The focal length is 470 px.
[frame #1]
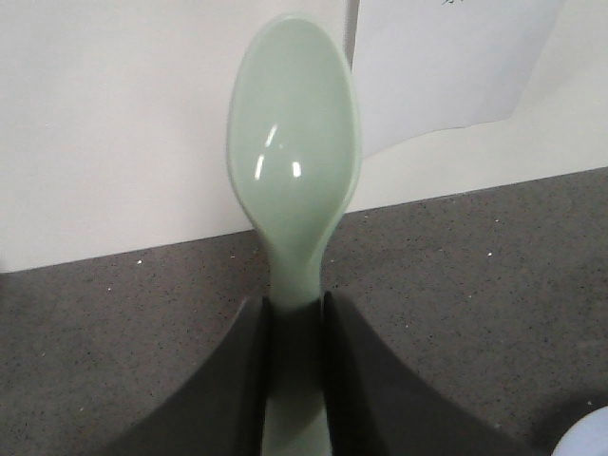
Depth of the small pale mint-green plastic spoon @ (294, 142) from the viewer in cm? approximately 11.7 centimetres
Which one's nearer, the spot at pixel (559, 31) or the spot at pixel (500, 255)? the spot at pixel (559, 31)
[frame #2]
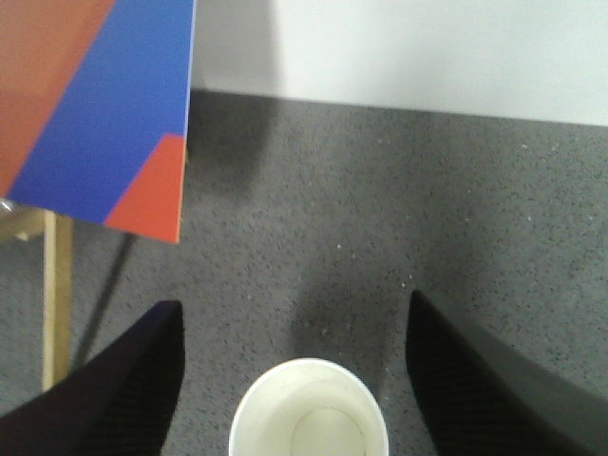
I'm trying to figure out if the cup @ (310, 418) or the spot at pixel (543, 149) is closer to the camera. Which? the cup @ (310, 418)
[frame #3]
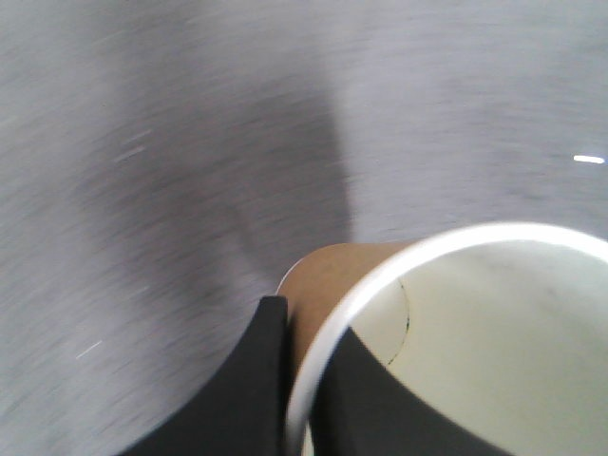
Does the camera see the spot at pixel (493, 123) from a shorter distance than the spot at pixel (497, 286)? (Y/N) N
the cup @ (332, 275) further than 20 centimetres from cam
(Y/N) N
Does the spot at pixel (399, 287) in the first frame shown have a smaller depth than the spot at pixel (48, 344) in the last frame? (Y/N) N
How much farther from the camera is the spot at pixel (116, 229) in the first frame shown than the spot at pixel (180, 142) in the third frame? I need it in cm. 28.3 centimetres
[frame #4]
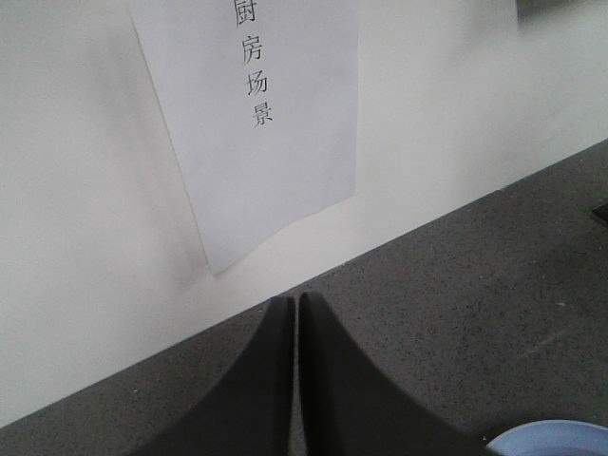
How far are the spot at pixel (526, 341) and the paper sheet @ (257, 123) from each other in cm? approximately 38.8 centimetres
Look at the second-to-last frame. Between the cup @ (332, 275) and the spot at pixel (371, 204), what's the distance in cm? approximately 16.9 centimetres
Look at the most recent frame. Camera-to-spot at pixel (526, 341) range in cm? approximately 53.4 centimetres
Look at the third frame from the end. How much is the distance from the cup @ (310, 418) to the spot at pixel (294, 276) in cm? approximately 12.3 centimetres
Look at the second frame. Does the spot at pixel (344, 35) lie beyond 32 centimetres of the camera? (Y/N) Y
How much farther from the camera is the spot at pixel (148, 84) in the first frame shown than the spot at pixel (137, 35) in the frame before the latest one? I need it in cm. 14.2 centimetres
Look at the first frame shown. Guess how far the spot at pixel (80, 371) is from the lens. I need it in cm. approximately 46.8 centimetres
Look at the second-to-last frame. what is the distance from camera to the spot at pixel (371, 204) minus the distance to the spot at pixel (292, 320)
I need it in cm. approximately 16.1 centimetres
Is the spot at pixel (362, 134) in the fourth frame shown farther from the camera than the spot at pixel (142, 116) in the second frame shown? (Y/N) Y
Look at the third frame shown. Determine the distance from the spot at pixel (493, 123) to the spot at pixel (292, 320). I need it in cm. approximately 23.0 centimetres
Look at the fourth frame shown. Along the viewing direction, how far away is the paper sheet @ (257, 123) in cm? approximately 45.4 centimetres
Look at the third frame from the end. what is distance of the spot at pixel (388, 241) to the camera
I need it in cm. approximately 44.6 centimetres
